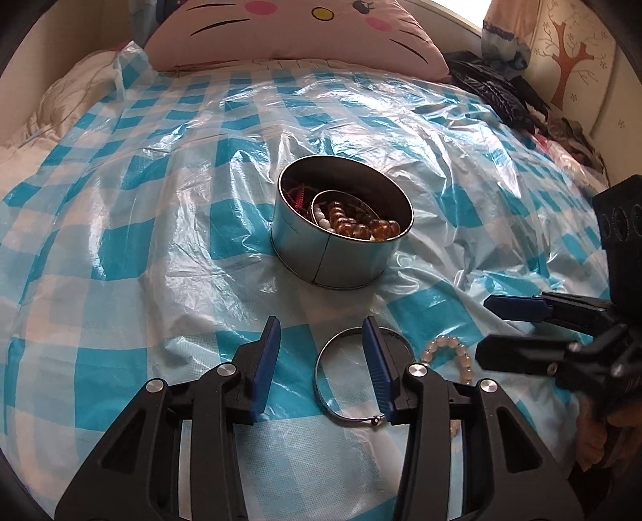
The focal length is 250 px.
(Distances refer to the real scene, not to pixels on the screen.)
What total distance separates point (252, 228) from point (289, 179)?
0.149 ft

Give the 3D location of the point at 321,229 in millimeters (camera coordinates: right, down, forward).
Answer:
(1, -17, 134)

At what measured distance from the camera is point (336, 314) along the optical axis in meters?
0.155

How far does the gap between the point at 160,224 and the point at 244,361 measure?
0.145 m

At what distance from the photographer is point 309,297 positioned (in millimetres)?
158

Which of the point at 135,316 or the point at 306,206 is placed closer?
the point at 135,316

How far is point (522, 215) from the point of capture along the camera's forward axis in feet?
0.767

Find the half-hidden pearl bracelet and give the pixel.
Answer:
(451, 343)

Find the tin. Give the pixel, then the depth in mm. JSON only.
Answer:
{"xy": [340, 257], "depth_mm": 147}

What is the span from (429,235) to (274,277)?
0.474 ft

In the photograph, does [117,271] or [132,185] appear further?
[132,185]

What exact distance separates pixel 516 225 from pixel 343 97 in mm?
412

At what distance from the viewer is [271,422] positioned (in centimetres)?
9.3

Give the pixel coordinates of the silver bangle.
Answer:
(340, 401)

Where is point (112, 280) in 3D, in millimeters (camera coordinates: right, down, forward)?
(-154, 14, 136)

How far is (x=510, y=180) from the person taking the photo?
0.278 meters

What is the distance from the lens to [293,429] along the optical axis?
9.4 cm

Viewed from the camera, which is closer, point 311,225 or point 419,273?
point 311,225

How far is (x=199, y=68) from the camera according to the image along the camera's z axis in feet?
1.733

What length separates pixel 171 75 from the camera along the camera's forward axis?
1.564 ft

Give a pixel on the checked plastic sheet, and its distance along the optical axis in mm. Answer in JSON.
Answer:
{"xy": [160, 247], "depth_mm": 153}
